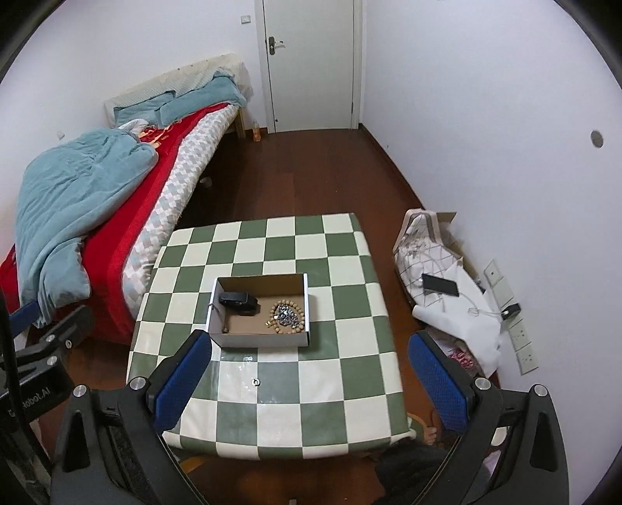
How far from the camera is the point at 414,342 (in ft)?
0.349

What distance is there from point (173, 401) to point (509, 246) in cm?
94.0

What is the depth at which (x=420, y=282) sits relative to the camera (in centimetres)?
81.4

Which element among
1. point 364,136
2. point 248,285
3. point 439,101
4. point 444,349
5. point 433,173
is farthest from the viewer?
point 364,136

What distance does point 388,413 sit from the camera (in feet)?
1.134

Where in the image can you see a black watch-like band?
[238, 301]

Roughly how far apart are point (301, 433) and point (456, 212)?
3.163ft

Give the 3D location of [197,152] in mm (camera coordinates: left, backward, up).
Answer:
(563, -1018, 562)

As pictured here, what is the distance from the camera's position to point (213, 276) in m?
0.543

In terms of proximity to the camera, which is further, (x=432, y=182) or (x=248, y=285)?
(x=432, y=182)

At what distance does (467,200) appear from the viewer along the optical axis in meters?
0.845

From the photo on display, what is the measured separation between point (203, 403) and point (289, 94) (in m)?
2.418

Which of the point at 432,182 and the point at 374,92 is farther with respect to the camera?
the point at 374,92

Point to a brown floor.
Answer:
(285, 175)

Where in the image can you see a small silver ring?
(255,382)

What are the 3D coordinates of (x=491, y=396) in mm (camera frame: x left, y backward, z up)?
(-65, -57, -47)

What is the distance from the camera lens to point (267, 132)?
2184mm

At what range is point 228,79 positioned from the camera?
1539mm

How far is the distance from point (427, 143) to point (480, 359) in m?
1.097

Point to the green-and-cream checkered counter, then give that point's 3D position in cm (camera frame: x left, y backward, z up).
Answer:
[342, 373], at (-6.0, -39.9, -19.7)

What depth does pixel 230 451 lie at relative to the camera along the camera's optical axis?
306 millimetres
